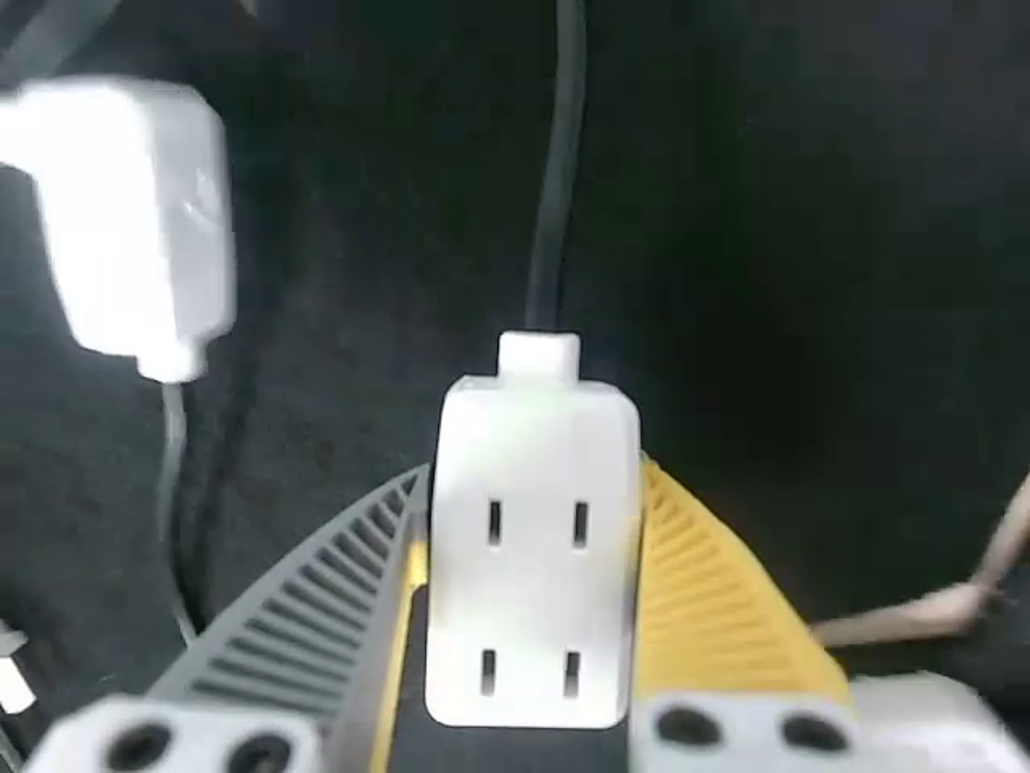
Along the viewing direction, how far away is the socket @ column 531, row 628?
11.5 centimetres
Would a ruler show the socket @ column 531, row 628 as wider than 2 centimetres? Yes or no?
yes
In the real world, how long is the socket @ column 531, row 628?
6.3 centimetres
